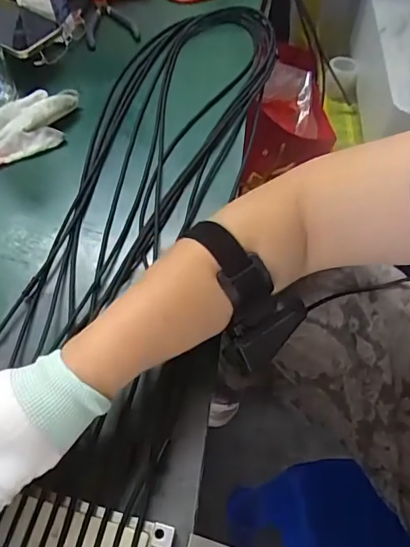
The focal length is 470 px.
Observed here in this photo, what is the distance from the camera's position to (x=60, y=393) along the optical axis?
0.897ft

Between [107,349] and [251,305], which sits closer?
[107,349]

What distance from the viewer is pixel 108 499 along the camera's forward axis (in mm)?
332

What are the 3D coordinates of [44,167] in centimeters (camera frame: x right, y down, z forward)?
(-18.5, -12.2, 52.5)

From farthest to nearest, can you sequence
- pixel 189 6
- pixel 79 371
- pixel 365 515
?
1. pixel 189 6
2. pixel 365 515
3. pixel 79 371

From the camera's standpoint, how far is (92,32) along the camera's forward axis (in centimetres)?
63.6

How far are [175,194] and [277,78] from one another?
1.574 ft

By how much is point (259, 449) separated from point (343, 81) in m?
0.710

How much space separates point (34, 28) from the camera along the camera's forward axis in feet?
1.990

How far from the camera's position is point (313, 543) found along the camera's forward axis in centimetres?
61.9

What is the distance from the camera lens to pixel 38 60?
58.0 cm

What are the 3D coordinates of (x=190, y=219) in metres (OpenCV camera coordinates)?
(-0.016, -0.054, 0.468)

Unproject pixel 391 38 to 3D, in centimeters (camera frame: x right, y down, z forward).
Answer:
(28.3, -35.9, 74.0)

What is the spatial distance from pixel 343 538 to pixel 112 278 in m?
0.464

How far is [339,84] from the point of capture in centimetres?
82.4

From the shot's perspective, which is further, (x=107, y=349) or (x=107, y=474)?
(x=107, y=474)

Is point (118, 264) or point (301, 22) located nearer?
point (118, 264)

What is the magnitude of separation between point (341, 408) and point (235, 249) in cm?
20.7

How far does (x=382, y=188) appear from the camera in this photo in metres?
0.333

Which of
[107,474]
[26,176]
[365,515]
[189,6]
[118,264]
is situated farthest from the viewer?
[189,6]

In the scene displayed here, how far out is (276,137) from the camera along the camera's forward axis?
75.0 cm

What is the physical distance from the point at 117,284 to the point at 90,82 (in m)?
0.316

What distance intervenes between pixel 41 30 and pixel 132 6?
5.79 inches
